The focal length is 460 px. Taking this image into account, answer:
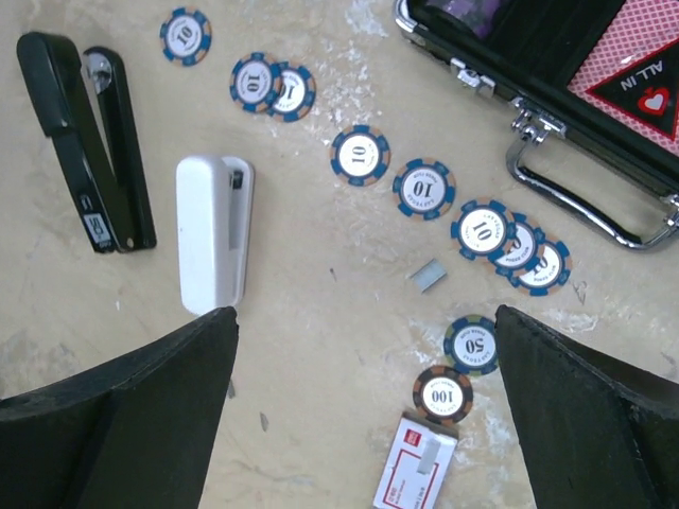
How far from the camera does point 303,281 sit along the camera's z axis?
0.33 meters

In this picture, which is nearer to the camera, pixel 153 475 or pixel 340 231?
pixel 153 475

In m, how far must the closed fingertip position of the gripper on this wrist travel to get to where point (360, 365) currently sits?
0.18

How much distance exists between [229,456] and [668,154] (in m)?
0.35

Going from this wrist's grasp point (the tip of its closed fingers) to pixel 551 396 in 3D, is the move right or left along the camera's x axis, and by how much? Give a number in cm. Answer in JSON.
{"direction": "right", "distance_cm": 4.1}

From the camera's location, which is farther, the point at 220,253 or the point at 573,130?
the point at 220,253

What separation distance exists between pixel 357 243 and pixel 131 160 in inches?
7.09

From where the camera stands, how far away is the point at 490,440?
298 millimetres

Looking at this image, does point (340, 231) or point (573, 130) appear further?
point (340, 231)

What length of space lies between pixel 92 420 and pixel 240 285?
0.847 ft

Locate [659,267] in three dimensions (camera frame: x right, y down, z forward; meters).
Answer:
(0.190, 0.008, 0.261)

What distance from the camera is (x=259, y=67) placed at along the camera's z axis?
316 mm

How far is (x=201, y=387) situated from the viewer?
0.12 meters

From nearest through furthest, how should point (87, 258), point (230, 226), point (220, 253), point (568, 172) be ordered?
point (568, 172) < point (220, 253) < point (230, 226) < point (87, 258)

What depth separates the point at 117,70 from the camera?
34.7 centimetres

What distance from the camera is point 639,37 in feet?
0.78

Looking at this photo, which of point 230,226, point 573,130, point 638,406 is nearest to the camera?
point 638,406

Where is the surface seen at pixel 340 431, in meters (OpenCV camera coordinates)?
(0.001, 0.126, 0.327)

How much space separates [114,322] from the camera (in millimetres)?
373

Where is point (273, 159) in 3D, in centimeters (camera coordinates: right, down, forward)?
(-4.5, -6.6, 32.4)

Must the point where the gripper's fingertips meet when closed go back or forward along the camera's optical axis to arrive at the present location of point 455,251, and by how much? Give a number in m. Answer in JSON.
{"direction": "forward", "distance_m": 0.147}

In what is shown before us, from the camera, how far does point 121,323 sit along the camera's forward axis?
37.2 centimetres

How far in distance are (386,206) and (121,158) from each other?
201mm

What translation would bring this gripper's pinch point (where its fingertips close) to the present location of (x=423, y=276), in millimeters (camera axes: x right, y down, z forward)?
(49, -14, 153)

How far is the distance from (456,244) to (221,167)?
153 millimetres

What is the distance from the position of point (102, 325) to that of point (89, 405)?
33.9 centimetres

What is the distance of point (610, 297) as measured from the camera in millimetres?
270
